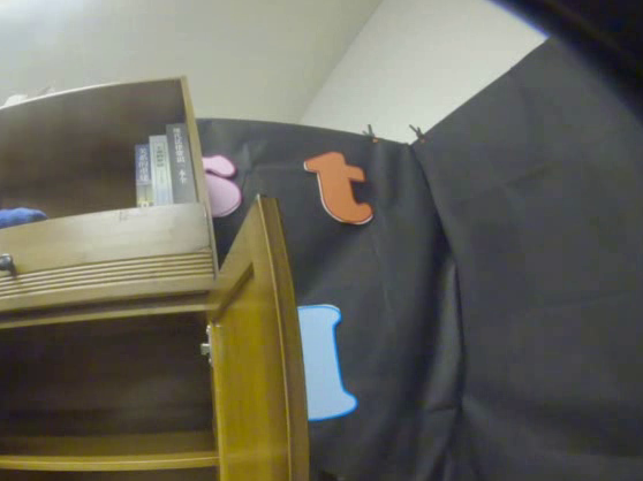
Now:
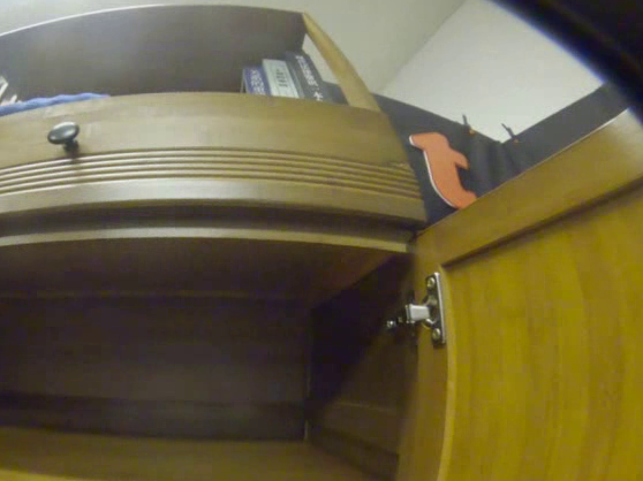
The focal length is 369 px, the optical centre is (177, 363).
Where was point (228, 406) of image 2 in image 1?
[155, 407]
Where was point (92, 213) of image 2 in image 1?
[30, 311]
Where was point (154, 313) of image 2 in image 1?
[96, 345]
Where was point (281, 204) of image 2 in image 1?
[124, 296]
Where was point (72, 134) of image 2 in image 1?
[9, 260]
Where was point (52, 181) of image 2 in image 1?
[6, 292]
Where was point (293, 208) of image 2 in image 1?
[131, 298]
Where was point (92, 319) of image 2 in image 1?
[53, 352]
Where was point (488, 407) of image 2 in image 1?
[231, 400]
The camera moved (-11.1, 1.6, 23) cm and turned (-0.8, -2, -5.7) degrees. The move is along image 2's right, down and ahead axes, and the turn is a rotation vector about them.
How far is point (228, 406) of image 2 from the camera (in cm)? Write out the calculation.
Match in image 1: (155, 407)
Lens distortion: too large to triangulate
Depth: about 57.6 cm
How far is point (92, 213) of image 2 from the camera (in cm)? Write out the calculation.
Match in image 1: (30, 311)
Lens distortion: too large to triangulate
Depth: about 23.7 cm
